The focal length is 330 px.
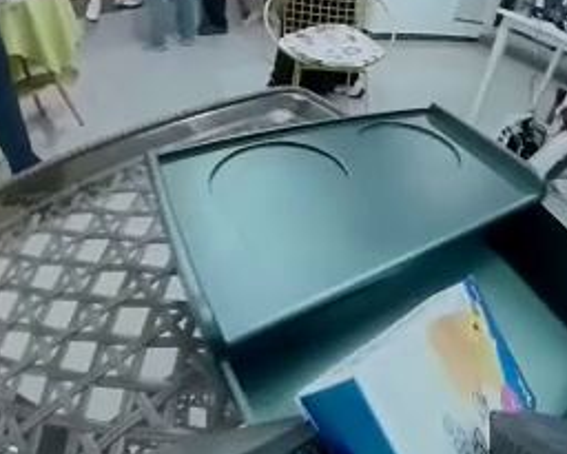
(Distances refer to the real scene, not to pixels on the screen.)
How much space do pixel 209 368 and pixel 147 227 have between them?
5.62 inches

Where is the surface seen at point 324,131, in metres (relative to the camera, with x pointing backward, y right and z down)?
(-0.245, 0.028, -0.070)

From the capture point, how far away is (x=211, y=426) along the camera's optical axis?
0.586 feet

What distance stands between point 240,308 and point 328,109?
14.53 inches

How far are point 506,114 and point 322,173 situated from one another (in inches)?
102.66

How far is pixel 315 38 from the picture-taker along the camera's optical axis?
1366mm

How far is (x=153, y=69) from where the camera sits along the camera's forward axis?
7.968ft

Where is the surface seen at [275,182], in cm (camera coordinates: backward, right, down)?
(-20.2, -0.5, -2.6)

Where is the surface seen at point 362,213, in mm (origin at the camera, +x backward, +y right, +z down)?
(-181, 42, -8)

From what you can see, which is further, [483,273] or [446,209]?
[483,273]

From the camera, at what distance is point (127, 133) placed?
0.39 m

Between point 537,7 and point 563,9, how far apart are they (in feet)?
0.84

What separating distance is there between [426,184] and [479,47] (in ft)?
15.57

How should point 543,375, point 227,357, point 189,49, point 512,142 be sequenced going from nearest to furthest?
point 227,357, point 543,375, point 512,142, point 189,49

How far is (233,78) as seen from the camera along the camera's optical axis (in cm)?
229.9

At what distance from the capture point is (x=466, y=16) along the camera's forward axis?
11.627 feet

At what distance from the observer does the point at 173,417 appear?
0.18 m

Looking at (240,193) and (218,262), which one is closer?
(218,262)

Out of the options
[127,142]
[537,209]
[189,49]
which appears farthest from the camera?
[189,49]

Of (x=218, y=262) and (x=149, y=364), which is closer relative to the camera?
(x=218, y=262)

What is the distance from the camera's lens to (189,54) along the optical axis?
2.67 m

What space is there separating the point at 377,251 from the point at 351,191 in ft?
0.16

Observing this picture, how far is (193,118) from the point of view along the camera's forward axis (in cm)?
41.7
